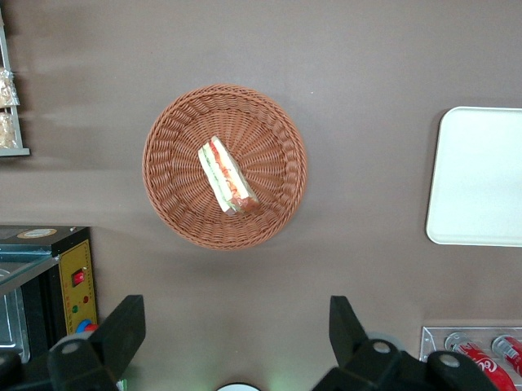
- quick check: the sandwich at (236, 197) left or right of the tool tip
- left
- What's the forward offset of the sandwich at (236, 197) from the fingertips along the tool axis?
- 343 mm
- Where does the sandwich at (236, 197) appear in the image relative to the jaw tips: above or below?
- above
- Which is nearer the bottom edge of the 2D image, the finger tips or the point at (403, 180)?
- the finger tips
